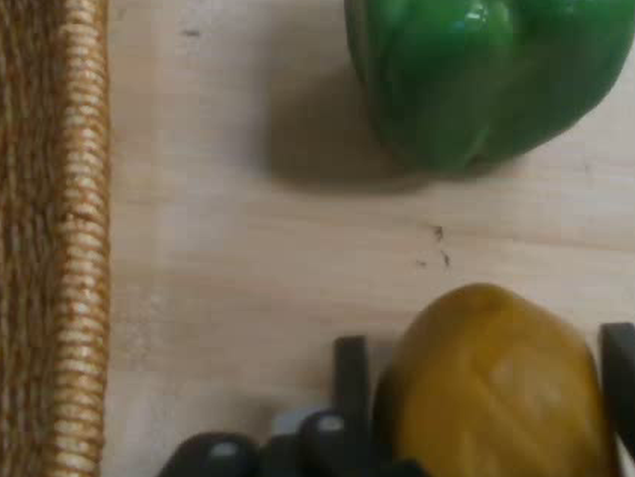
1. how far apart the green pepper @ (x=493, y=8) and the spot at (x=598, y=320)
(Unit: meters)
Looks like 0.097 m.
2. How far away does the yellow pepper @ (x=501, y=409) sit from the point where this was shot, in meters?
It's about 0.156 m away.
3. Between the spot at (x=189, y=148) and the board @ (x=231, y=257), how far is it, in meters?
roughly 0.036 m
4. between the green pepper @ (x=493, y=8) and the board @ (x=231, y=257) which is further from camera
The board is farther.
5. I'd like to know the distance between the spot at (x=11, y=334) and the yellow pepper @ (x=501, y=409). (Unit: meters)
I get 0.137 m.
6. dist the spot at (x=588, y=162) to the spot at (x=56, y=453), in meters?
Somewhere around 0.175 m.
